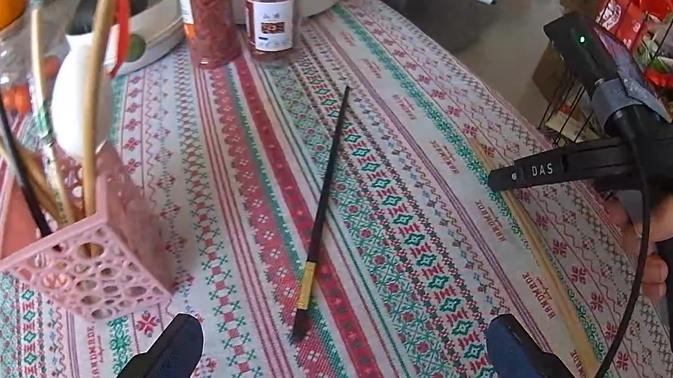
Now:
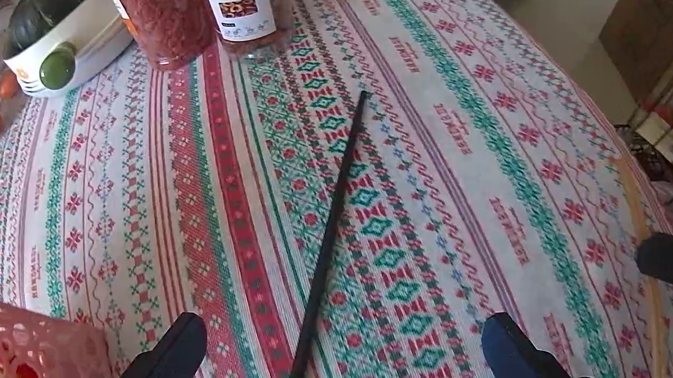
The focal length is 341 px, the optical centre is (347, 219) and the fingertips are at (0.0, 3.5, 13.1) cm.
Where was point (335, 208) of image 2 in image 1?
[335, 143]
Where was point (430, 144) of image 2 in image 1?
[391, 114]
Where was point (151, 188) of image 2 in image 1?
[204, 133]
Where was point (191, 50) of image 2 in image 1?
[226, 56]
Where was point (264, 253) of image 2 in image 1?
[291, 165]
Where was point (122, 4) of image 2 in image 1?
[191, 12]
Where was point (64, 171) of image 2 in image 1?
[120, 125]
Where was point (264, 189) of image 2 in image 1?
[288, 133]
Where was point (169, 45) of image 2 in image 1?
[214, 49]
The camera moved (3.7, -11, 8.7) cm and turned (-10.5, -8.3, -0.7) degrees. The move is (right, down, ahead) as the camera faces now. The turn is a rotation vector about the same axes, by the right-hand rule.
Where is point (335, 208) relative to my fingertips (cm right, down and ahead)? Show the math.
Same point in image 1: (335, 143)
Lens distortion: small
With the camera's turn undone = (335, 143) rotated by (10.5, 8.3, 0.7) degrees = (387, 73)
Shift in y = 73 - 208 = -135 px
Pixels from centre = 73 - 219 = -146 px
Depth = (focal length * move down - pixels from centre * move ahead) / shift = (341 * (-11) - (-146) * 8.7) / (-135) = (-3751 - (-1270.2)) / (-135) = -2480.8 / (-135) = 18.4 cm
Right of the camera = (x - centre x) * depth / focal length = (335 - 347) * 18.4 / 341 = -0.6 cm
Down from the camera = (y - centre y) * depth / focal length = (208 - 219) * 18.4 / 341 = -0.6 cm
Offset = (right, down, depth) - fingertips = (-0.6, -0.6, 18.4) - (0.0, 3.5, 13.1) = (-0.6, -4.1, 5.3) cm
Between the fingers? no
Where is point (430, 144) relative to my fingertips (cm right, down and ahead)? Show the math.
Same point in image 1: (391, 114)
Lens distortion: small
With the camera's turn undone = (391, 114) rotated by (10.5, 8.3, 0.7) degrees = (450, 37)
Shift in y = 37 - 144 = -107 px
Pixels from centre = 37 - 219 = -182 px
Depth = (focal length * move down - pixels from centre * move ahead) / shift = (341 * (-11) - (-182) * 8.7) / (-107) = (-3751 - (-1583.4)) / (-107) = -2167.6 / (-107) = 20.3 cm
Right of the camera: about 5.2 cm
Down from the camera: about -4.7 cm
Offset = (right, down, depth) - fingertips = (5.2, -4.7, 20.3) - (0.0, 3.5, 13.1) = (5.2, -8.2, 7.2) cm
Between the fingers? no
